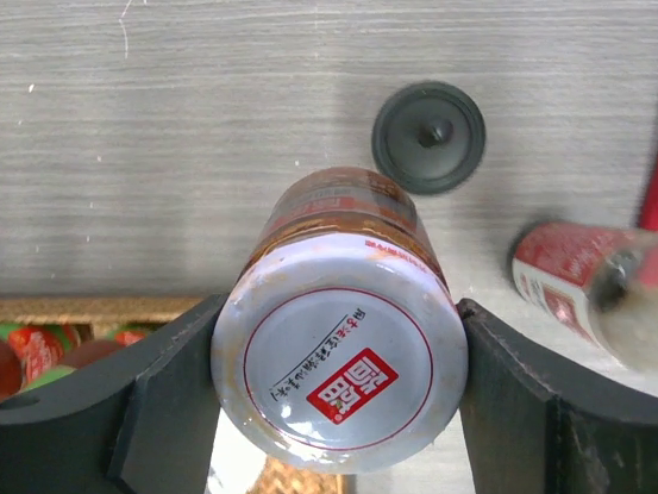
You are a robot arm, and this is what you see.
Operator: For pixel [156, 202] and pixel [396, 442], whose distance to the camera is larger?
Robot: Pixel [156, 202]
Operator: Pixel [337, 2] is how far from pixel [229, 330]?
Robot: Approx. 32.7 centimeters
Operator: I'd like the distance from the camera to pixel [229, 330].
Robot: Approx. 11.8 centimeters
Operator: Please tell me the depth of pixel [337, 2] as seen from the camera.
Robot: Approx. 37.7 centimeters
Operator: For my depth test, please say which of pixel [653, 326] and pixel [246, 420] is the farther object.
Robot: Pixel [653, 326]
Operator: Length of the straight line joining pixel [396, 442] and pixel [246, 198]?
Robot: Approx. 29.5 centimeters
Operator: From where this photo was taken, how far away is pixel [246, 198]?
Robot: Approx. 39.7 centimeters
